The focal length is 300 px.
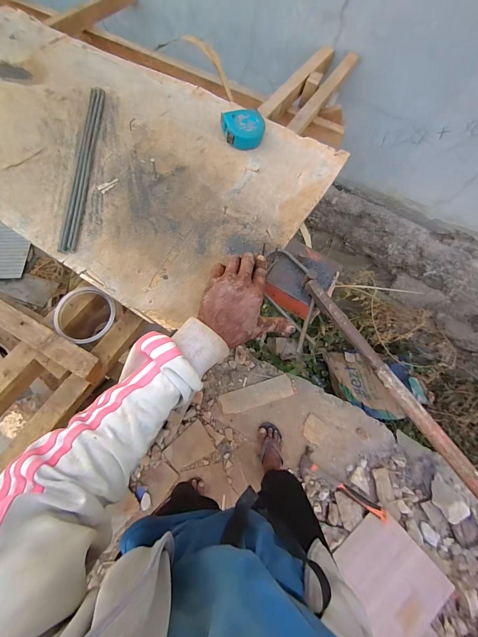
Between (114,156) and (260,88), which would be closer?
(114,156)

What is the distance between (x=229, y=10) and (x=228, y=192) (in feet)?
2.923

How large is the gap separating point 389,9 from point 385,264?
98.5 centimetres

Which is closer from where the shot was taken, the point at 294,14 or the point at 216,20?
the point at 294,14

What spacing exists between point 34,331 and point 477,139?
1.336 meters

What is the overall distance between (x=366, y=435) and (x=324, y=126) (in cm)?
123.4

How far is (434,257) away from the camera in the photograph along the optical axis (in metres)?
1.398

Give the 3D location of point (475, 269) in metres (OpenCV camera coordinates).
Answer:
(1.006, -0.230, 1.378)

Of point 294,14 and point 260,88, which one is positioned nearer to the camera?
point 294,14

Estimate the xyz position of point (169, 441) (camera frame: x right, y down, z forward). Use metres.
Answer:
(-0.297, 0.490, 1.309)

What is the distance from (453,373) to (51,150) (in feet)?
7.163

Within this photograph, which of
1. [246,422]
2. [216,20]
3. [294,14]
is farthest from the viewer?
[246,422]

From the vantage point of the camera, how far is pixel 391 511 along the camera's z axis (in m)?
1.316

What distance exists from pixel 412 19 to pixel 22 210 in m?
1.093

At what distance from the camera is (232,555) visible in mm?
337

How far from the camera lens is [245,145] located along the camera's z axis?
1.858 feet

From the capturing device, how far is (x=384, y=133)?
107.4 centimetres

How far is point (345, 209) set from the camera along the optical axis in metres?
1.361

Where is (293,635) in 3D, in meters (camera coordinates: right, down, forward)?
(0.038, 0.236, 0.269)

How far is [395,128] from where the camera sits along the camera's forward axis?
1.049m

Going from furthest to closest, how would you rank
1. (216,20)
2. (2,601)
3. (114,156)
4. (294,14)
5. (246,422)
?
(246,422), (216,20), (294,14), (114,156), (2,601)

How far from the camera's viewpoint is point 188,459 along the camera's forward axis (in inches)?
51.50

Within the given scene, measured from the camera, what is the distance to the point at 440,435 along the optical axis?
0.398 m
